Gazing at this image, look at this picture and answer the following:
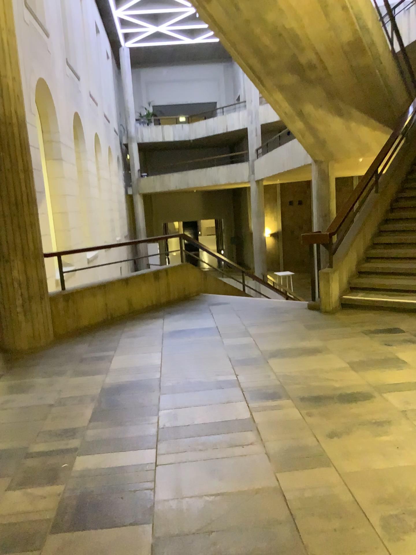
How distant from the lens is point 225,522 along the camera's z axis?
198 centimetres

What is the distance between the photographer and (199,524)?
198 cm

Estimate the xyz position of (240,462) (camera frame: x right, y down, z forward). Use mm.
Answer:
(175, 993, 2408)

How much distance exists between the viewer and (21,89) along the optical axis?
452cm

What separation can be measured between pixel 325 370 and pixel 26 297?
9.73ft

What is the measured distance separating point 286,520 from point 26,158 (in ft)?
12.9

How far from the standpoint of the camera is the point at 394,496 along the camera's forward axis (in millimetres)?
2057

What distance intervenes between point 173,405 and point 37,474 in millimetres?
981

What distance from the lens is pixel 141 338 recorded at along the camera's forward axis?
15.5 ft

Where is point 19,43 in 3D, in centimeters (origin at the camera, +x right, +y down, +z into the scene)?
(-186, -225, 456)

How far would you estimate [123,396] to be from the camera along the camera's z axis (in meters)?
3.31

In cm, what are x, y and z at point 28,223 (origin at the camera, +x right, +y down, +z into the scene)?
(-177, -47, 455)

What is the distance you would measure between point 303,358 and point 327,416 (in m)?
1.05

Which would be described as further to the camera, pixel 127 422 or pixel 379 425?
pixel 127 422

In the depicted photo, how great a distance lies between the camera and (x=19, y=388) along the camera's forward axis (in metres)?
3.63

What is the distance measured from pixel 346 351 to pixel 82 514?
8.53 feet

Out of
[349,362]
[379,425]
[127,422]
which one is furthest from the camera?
[349,362]

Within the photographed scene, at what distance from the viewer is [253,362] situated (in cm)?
384

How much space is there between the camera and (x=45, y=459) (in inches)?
101

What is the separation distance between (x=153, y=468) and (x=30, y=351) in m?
2.72

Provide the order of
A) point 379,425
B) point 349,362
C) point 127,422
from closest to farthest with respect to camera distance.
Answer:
point 379,425 < point 127,422 < point 349,362
